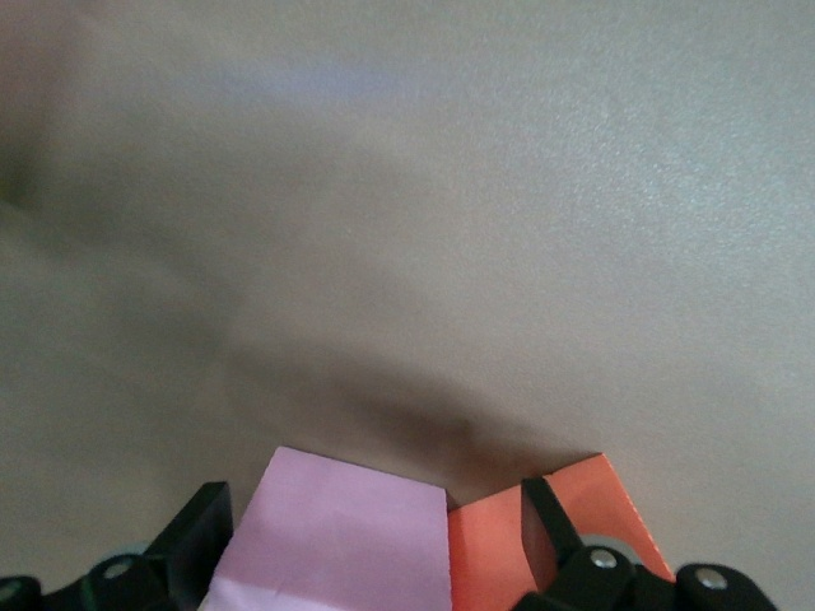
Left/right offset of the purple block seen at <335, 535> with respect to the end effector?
Looks like 0.011 m to the left.
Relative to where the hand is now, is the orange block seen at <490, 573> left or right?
Right, I think.
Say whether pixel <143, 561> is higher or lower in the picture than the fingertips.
In the picture, pixel <143, 561> appears lower than the fingertips.
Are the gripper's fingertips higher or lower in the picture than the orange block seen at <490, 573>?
The gripper's fingertips are higher in the picture.
